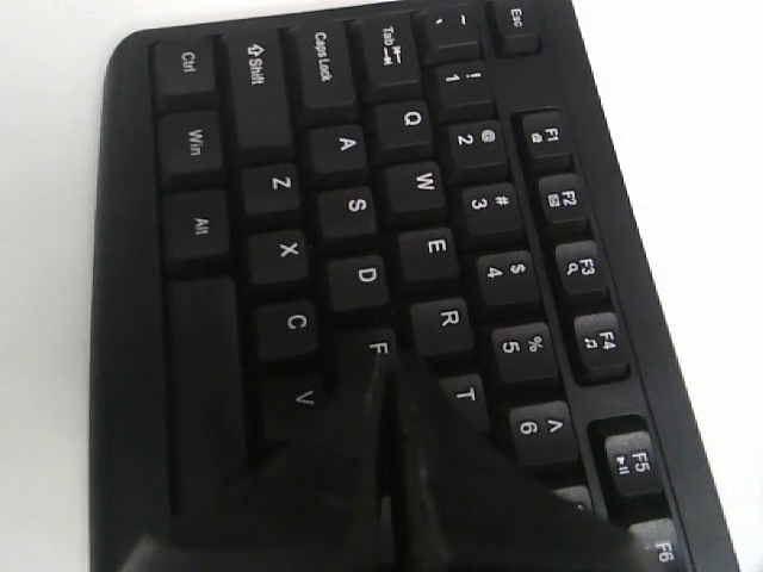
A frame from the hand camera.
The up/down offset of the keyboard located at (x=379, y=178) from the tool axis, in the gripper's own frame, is 39mm up.
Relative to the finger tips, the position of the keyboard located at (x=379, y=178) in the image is higher.
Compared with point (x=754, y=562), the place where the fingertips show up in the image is higher.
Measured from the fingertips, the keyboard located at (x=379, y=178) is 69mm away.
